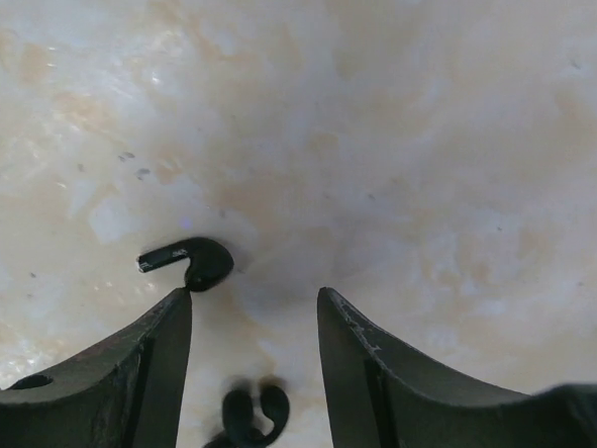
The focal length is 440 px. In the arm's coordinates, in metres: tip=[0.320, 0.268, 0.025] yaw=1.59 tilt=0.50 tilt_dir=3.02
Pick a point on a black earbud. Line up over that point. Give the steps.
Black earbud: at (210, 267)
Where the gripper would land: (253, 285)
Error right in the picture ~ -0.015 m
Error up in the picture ~ 0.009 m
Picture right, in the arm's axes = (cos(yaw), sin(yaw)) = (cos(1.59), sin(1.59)) = (-0.019, 1.000)
Picture up, in the arm's axes = (-sin(yaw), cos(yaw)) = (-1.000, -0.019)
Move = error right * picture right + error up * picture up = -0.015 * (-0.019, 1.000) + 0.009 * (-1.000, -0.019) = (-0.009, -0.015) m
New position = tip + move = (0.320, 0.268) + (-0.009, -0.015) = (0.311, 0.253) m
Length of the move = sqrt((-0.009)**2 + (-0.015)**2) = 0.017 m
Already lined up (within 0.02 m)? 0.017 < 0.02, so yes
